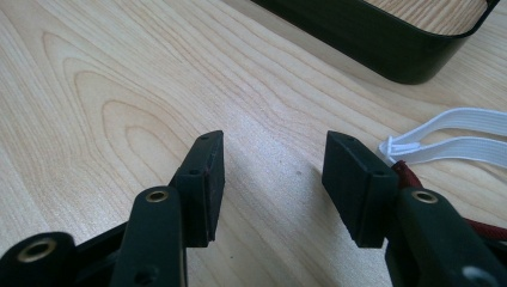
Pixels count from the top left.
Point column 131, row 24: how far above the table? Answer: It's 0.0 centimetres up.
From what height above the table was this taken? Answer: It's 10.2 centimetres up.
